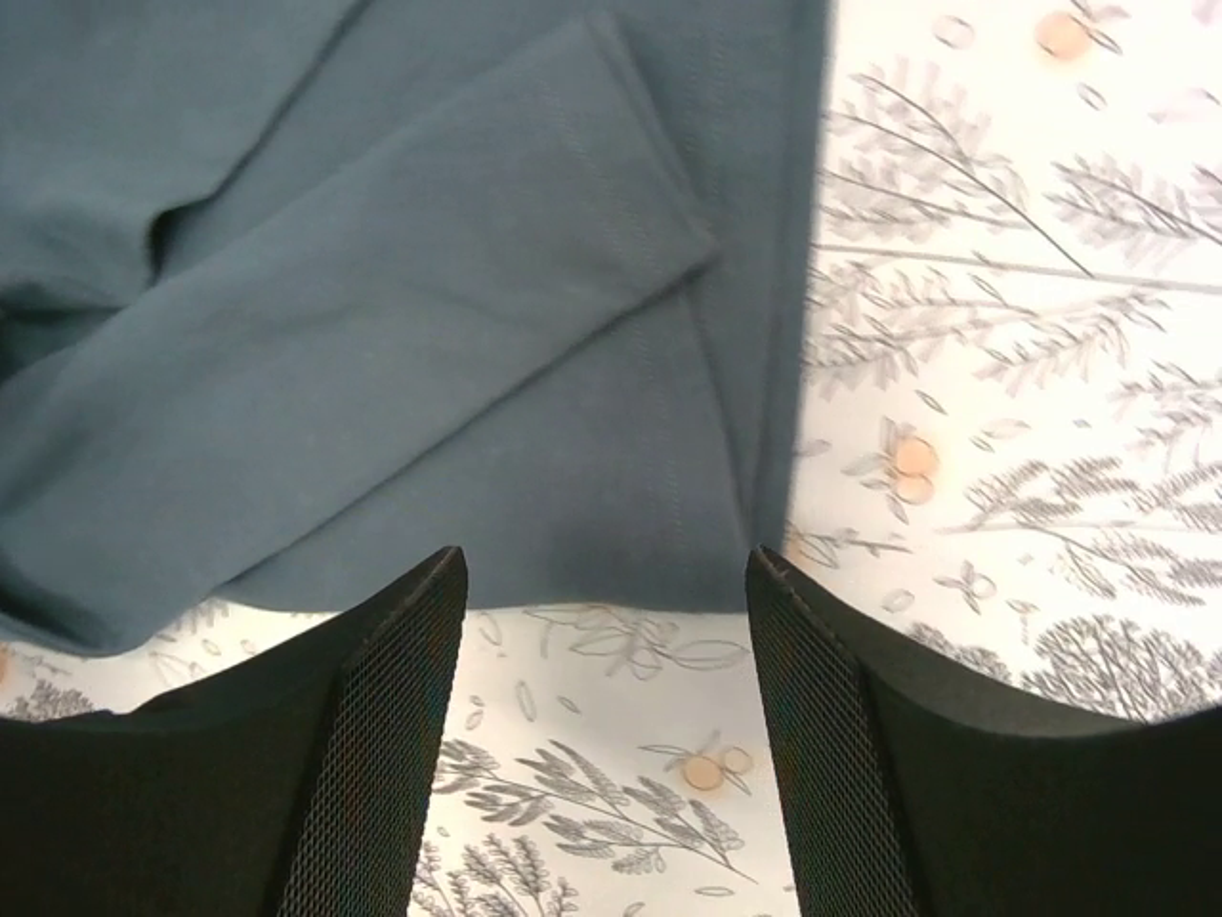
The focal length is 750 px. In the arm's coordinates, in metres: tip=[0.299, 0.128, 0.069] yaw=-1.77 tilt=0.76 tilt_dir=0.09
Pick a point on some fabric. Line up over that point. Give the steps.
Fabric: at (489, 237)
Where the gripper would land: (660, 510)
Error right in the image ≈ -0.047 m
Error up in the image ≈ 0.072 m
Image right, in the arm's axes = (cos(yaw), sin(yaw)) = (cos(-1.77), sin(-1.77)) = (-0.198, -0.980)
Image up, in the arm's axes = (-sin(yaw), cos(yaw)) = (0.980, -0.198)
Move = error right × image right + error up × image up = -0.047 × (-0.198, -0.980) + 0.072 × (0.980, -0.198) = (0.080, 0.032) m
Target = tip + move = (0.299, 0.128) + (0.080, 0.032) = (0.379, 0.160) m
Length of the move = √(0.080² + 0.032²) = 0.086 m
Lined up before moving (within 0.02 m)? 0.086 ≥ 0.02, so no
